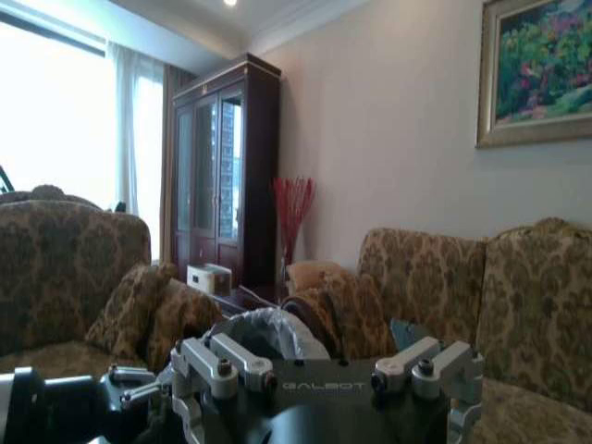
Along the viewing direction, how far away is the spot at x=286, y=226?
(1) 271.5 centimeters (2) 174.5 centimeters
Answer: 1
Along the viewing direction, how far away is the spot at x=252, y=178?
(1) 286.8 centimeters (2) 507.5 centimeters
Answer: 1
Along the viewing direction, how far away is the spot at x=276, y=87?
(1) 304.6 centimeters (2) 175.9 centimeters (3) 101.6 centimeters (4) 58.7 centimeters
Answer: 1
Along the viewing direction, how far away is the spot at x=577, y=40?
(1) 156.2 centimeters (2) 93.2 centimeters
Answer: 1
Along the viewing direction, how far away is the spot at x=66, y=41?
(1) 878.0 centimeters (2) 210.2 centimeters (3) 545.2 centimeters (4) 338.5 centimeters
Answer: 4
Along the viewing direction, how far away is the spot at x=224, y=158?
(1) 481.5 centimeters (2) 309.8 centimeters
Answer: 2
